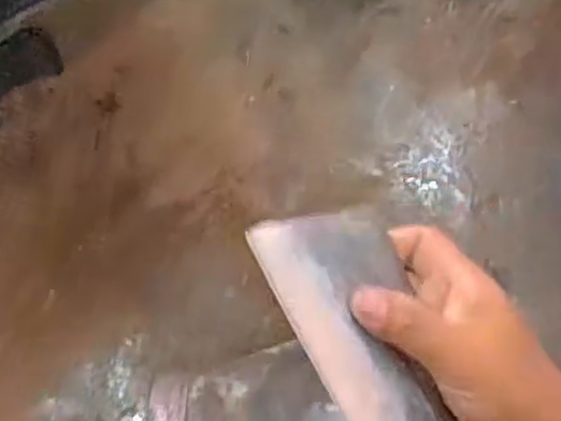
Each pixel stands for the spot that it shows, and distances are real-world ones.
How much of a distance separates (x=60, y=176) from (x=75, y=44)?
0.934 ft

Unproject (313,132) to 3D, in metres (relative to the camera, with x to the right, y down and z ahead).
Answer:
(0.073, -0.173, 1.619)

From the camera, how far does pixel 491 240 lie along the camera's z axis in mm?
1564

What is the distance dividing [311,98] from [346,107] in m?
0.082

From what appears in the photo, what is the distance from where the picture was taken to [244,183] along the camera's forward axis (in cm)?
160.9

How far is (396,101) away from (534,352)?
1.294 metres

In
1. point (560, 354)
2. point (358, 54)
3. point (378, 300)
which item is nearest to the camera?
point (378, 300)

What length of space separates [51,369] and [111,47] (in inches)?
27.06

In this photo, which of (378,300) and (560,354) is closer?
(378,300)

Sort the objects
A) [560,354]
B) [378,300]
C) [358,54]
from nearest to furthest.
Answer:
[378,300]
[560,354]
[358,54]

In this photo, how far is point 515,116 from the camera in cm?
154.4

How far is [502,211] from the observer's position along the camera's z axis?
5.110 feet

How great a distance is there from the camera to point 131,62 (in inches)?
62.42

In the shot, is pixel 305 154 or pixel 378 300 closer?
pixel 378 300

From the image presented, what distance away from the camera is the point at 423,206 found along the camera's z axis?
152.8 cm

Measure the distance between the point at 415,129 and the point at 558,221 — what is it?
1.163ft

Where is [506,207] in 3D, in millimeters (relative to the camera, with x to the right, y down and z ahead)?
(481, -6, 1555)

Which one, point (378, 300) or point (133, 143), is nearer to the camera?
point (378, 300)

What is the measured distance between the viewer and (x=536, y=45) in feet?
5.492

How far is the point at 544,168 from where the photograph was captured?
152.6 centimetres

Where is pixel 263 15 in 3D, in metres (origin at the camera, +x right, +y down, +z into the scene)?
(-0.038, -0.441, 1.633)

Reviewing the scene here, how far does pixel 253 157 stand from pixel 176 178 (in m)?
0.173

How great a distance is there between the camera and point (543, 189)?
5.012 feet
